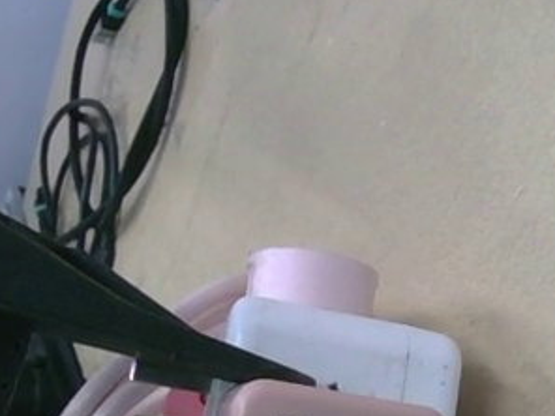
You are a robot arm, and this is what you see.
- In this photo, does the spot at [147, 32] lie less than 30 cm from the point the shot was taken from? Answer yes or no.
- no
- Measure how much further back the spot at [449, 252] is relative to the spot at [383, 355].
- 6.0 cm
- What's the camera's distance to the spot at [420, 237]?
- 25.1 cm
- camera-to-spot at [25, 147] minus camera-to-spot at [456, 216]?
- 54.5 cm
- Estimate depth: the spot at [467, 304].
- 22.6 cm
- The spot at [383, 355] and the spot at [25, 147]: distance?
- 66.3 cm
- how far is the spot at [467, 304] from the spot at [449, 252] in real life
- 1.8 cm
